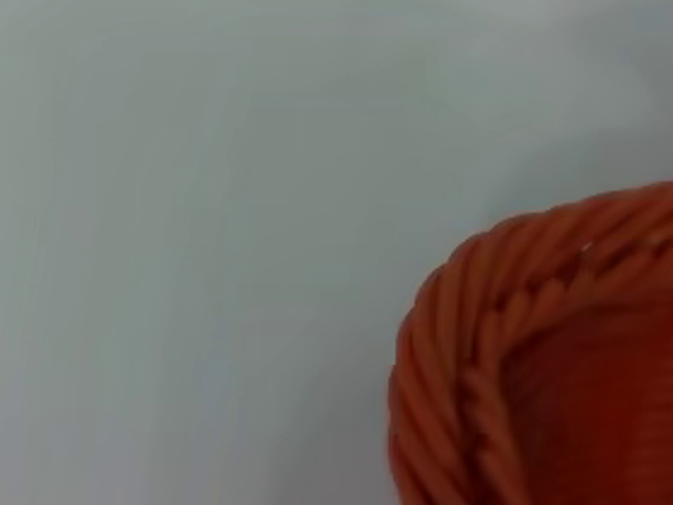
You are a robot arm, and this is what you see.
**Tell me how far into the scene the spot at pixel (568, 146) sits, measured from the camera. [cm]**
32.4 cm.

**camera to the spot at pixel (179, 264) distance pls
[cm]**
28.3 cm.

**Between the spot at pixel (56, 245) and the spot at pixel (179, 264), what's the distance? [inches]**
0.9 in.

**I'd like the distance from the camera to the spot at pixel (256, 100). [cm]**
31.0 cm.

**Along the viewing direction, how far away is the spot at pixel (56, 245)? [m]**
0.279 m.

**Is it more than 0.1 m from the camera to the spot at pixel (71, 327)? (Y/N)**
Y.

